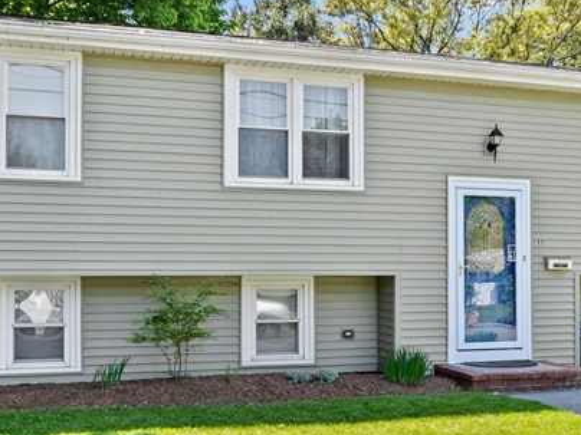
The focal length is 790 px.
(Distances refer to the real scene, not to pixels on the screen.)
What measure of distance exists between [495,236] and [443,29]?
672 inches

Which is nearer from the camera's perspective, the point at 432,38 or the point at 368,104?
the point at 368,104

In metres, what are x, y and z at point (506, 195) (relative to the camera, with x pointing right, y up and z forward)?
(2.98, 0.29, 10.63)

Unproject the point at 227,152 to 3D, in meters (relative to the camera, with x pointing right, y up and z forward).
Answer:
(-0.74, 0.77, 9.80)

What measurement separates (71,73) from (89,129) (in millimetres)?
672

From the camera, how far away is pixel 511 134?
10727mm

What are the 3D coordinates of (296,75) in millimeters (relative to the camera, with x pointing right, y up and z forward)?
(108, 1775, 10101)

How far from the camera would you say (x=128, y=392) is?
28.9 feet

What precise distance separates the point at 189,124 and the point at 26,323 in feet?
10.1

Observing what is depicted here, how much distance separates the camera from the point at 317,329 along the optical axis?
34.2 feet

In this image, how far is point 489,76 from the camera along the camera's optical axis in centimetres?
1051

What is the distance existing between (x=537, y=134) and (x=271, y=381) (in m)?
5.03

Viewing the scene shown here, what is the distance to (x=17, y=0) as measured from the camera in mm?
16949

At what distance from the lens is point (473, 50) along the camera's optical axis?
2578cm

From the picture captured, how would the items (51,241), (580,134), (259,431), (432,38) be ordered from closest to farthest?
(259,431) → (51,241) → (580,134) → (432,38)

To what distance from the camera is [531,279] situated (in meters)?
10.6

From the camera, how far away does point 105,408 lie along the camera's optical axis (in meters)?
7.97

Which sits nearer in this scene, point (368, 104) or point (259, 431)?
point (259, 431)

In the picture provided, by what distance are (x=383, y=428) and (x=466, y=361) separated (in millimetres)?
3748

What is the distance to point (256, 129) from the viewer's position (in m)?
9.99

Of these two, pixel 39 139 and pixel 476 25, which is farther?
pixel 476 25

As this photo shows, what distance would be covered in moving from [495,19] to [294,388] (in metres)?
20.5

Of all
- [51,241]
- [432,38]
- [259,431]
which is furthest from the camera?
[432,38]
